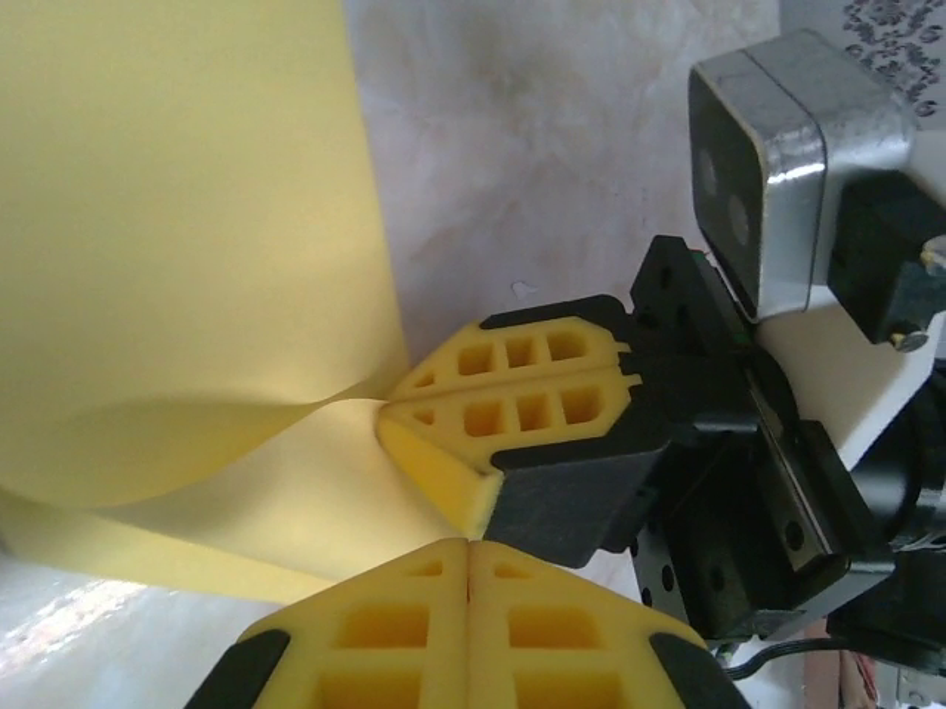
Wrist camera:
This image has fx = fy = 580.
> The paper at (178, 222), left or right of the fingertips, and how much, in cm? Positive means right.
-5.8
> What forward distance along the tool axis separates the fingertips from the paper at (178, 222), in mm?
45
